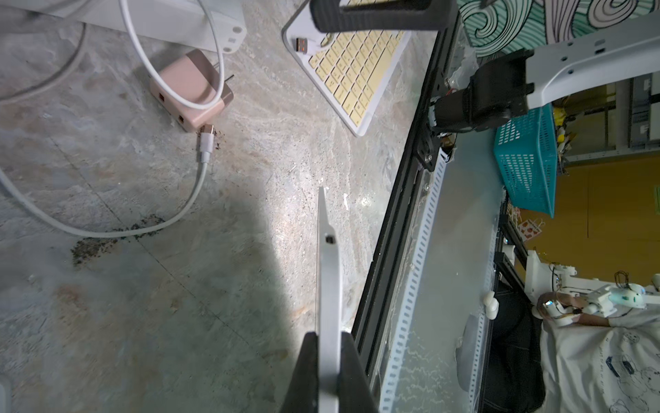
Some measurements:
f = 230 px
Q1. Depth reading at the loose pink charger at pixel column 189, row 92 (millimeters)?
A1. 178 mm.

Q2. Depth estimate for the point at column 71, row 279, please. Answer in millimeters.
A2. 157 mm.

Q3. Depth of the point at column 443, row 122 from the viewer (millimeters)?
A3. 408 mm.

Q4. Let me know how far beyond the point at column 154, row 189 the point at column 278, row 210 sits along the viewing direction. Answer in millimeters.
A4. 65 mm.

Q5. How far does the camera sit from the point at column 145, row 248 (millimeters)?
A5. 181 mm.

Q6. Give me the depth of the point at column 95, row 392. Answer in millimeters.
A6. 164 mm.

Q7. What's the depth to the point at column 559, row 307 (millimeters)?
A7. 714 mm.

Q8. How far is the point at column 71, row 279 from the loose pink charger at pixel column 189, row 92 (millimeters)?
A8. 147 mm.

